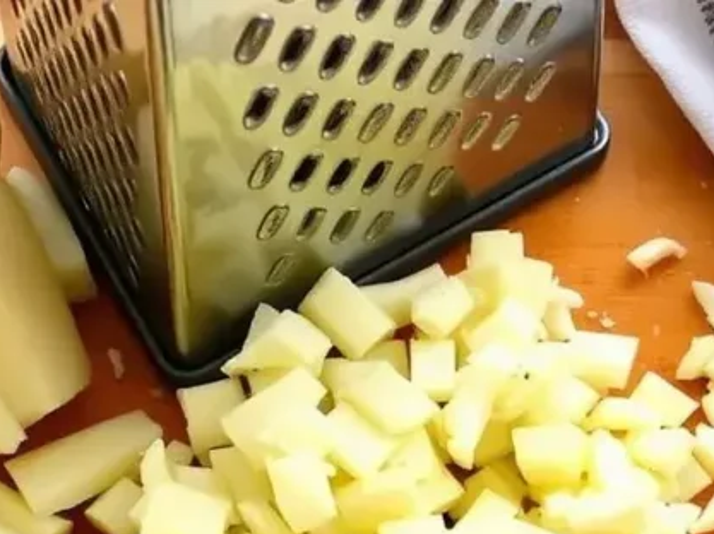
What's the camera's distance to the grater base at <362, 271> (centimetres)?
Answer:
roughly 56.0 centimetres
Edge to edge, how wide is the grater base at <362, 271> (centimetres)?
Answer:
roughly 11.5 centimetres
